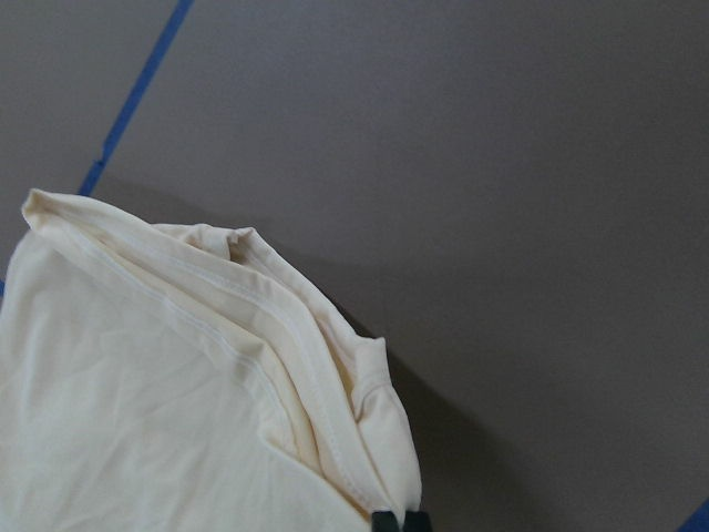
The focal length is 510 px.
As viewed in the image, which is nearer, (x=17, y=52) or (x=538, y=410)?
(x=538, y=410)

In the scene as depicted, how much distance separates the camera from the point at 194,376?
313mm

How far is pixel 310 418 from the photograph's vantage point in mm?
249

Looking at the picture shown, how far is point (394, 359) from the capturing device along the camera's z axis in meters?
0.29

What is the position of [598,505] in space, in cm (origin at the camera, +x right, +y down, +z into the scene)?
(12.1, 12.0, 25.4)

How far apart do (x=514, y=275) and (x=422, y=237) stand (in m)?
0.05

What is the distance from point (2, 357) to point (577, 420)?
35.7 centimetres

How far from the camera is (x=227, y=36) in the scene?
31.9 cm

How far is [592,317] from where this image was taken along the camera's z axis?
0.26 metres

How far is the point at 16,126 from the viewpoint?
37.9 centimetres

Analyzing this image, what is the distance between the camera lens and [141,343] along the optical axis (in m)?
0.33

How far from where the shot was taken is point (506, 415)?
0.27 meters

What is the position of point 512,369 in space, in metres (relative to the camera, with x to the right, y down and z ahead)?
(0.082, 0.055, 0.268)

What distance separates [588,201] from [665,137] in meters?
0.04

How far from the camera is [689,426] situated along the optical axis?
24.2 centimetres

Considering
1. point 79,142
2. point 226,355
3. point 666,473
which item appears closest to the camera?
point 666,473

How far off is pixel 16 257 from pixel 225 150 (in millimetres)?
160

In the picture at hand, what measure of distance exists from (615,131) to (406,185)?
107mm

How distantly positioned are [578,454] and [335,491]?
127 millimetres

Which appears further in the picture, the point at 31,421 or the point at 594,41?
the point at 31,421

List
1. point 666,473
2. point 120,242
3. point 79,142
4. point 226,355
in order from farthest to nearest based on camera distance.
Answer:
1. point 79,142
2. point 120,242
3. point 226,355
4. point 666,473

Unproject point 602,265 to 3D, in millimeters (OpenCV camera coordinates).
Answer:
(122, 1, 254)

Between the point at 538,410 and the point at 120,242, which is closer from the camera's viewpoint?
the point at 538,410
